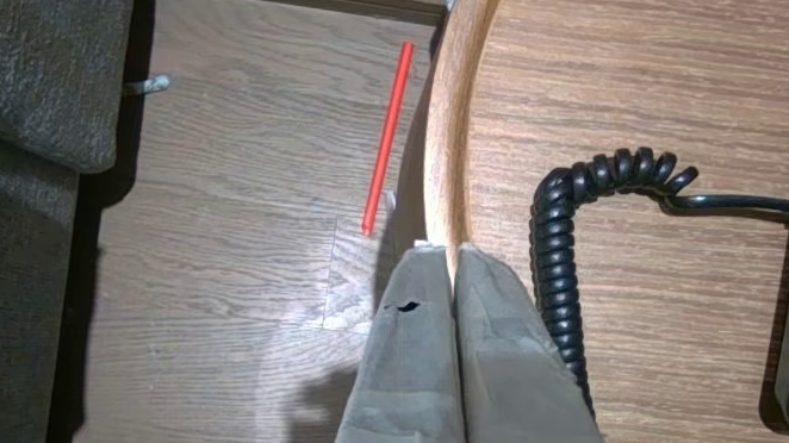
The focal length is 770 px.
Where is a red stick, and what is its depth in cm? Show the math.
Pixel: (404, 62)
Edge pixels: (365, 235), (409, 42)
Size in the image = sqrt((409 - 365)^2 + (235 - 42)^2) = 198 px
Real size: about 24.0 cm
Depth = focal length * real size / size in the image = 770 * 24.0 / 198 = 93.3 cm
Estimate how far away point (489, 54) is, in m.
0.296
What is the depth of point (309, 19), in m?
0.912
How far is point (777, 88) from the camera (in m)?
0.297
